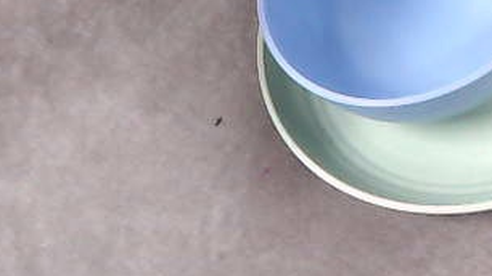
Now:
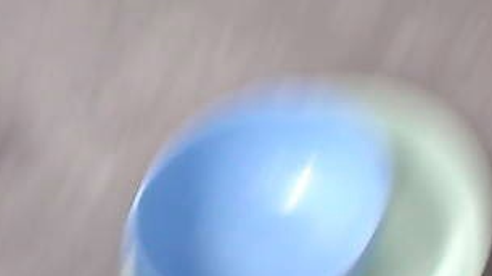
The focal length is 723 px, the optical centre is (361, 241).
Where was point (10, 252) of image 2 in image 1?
[137, 29]
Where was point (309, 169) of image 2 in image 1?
out of view
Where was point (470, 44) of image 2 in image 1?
out of view
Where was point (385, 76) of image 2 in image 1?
out of view
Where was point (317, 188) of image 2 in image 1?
out of view
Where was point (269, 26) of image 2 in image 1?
out of view
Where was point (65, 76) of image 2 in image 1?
out of view
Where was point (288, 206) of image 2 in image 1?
out of view
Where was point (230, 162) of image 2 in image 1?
out of view
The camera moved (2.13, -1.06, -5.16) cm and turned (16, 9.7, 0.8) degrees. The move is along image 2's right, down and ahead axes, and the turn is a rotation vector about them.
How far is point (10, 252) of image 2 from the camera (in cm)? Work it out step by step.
In image 1: (137, 29)
Lens distortion: small
Corrected for the turn = (137, 29) rotated by (-16, -9.7, -0.8) degrees = (5, 234)
Shift in y = 234 - 252 = -18 px
Pixels from centre = 234 - 241 = -7 px
Depth = (focal length · move down - pixels from centre · move ahead) / shift = (723 · (-1.06) - (-7) · (-5.16)) / (-18) = (-766.38 - 36.12) / (-18) = -802.5 / (-18) = 44.6 cm
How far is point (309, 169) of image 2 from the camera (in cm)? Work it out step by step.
In image 1: out of view, so can't triangulate
Depth by eye ≈ 42.4 cm
